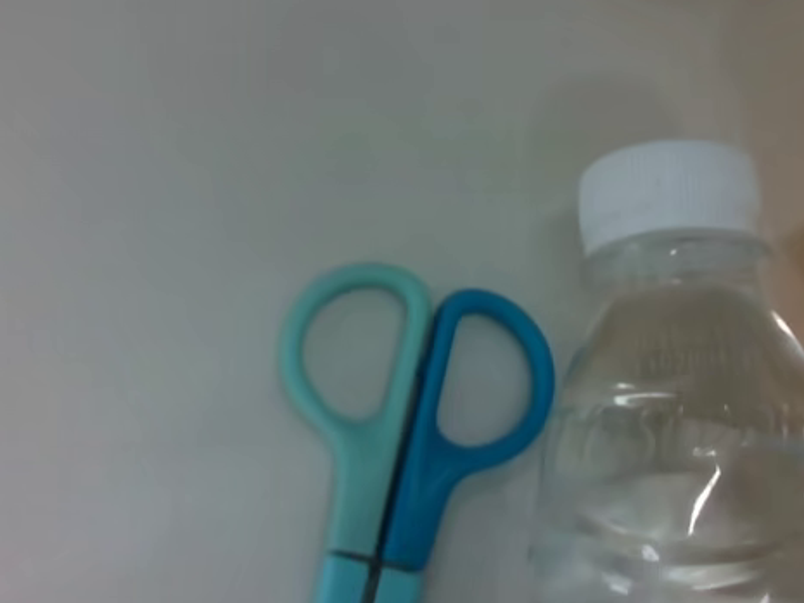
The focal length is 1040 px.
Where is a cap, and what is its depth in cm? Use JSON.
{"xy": [678, 184], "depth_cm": 18.2}
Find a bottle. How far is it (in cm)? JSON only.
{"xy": [713, 555], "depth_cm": 16.9}
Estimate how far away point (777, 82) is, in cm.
23.0
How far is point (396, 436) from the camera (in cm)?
19.5
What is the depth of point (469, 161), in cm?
21.3
